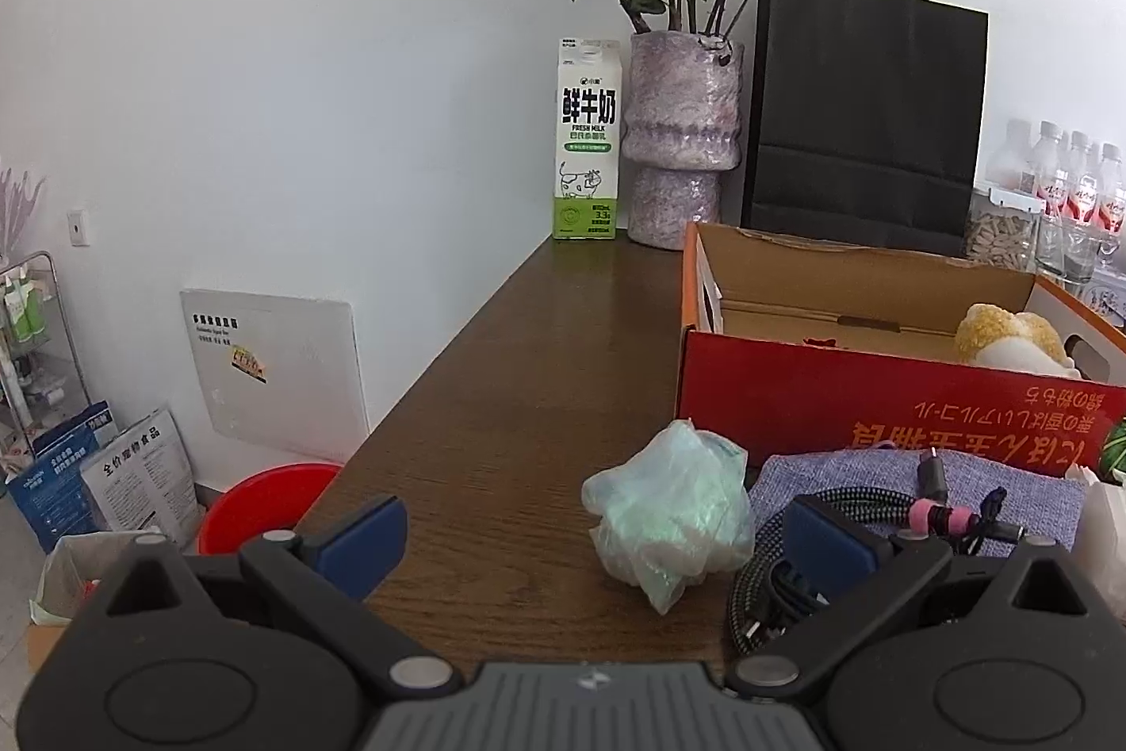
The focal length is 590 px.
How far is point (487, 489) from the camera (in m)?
0.270
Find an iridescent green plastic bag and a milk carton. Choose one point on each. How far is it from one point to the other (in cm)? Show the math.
Iridescent green plastic bag: at (673, 511), depth ~ 18.6 cm
Milk carton: at (590, 71), depth ~ 59.9 cm
Gap across the image ~ 36.1 cm
Depth gap = 59.9 - 18.6 = 41.3 cm
Straight-line distance = sqrt(gap across the image**2 + depth gap**2) = sqrt(36.1**2 + 41.3**2) = 54.9 cm
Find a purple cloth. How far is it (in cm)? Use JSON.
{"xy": [1043, 504], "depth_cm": 18.6}
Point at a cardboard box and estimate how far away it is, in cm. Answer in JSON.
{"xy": [840, 315], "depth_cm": 47.2}
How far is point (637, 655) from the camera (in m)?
0.188
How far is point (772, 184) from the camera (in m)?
0.598
